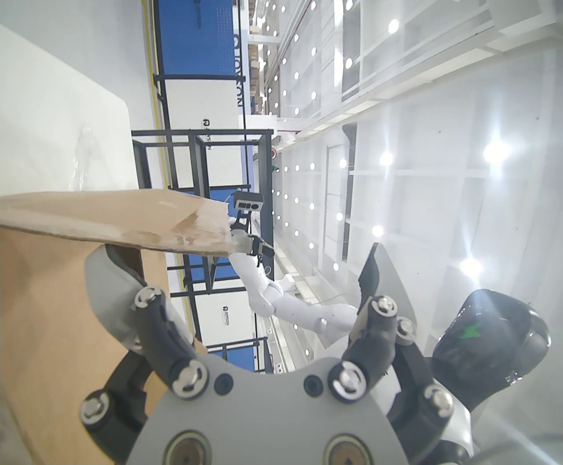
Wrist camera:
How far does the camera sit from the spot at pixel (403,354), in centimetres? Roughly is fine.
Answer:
7
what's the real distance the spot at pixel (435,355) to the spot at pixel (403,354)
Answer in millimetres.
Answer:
596
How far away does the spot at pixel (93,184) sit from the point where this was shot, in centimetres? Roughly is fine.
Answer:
42
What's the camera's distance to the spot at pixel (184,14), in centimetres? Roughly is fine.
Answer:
236
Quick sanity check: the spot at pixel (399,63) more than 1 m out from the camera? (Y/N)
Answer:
Y
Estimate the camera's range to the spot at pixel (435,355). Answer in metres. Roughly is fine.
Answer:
0.48
